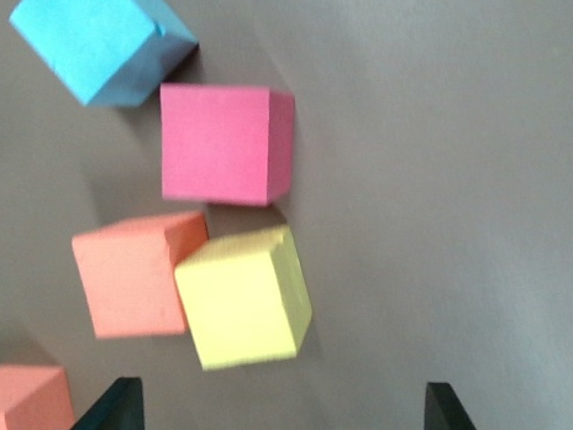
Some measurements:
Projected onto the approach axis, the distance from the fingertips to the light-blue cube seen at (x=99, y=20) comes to 100 mm.
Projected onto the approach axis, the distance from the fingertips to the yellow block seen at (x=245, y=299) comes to 108 mm.
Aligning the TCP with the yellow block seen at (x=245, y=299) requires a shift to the left.
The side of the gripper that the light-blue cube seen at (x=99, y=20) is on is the left.
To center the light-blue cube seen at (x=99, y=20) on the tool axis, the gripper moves 103 mm to the left and 162 mm up.
